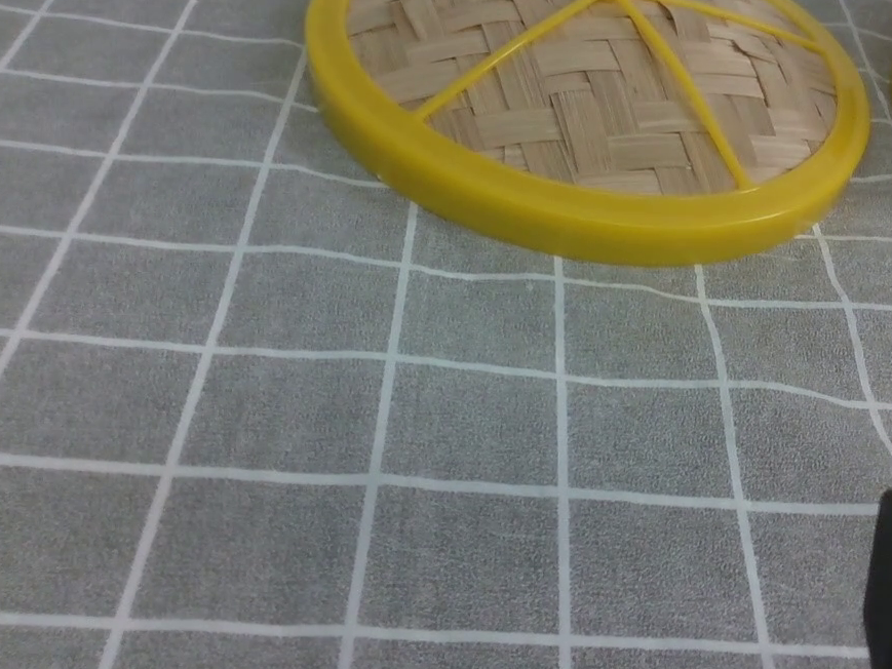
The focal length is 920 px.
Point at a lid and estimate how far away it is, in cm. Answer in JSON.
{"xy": [581, 55], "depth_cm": 33.1}
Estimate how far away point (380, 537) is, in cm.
22.0
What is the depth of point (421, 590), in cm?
21.3
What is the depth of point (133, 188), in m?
0.287
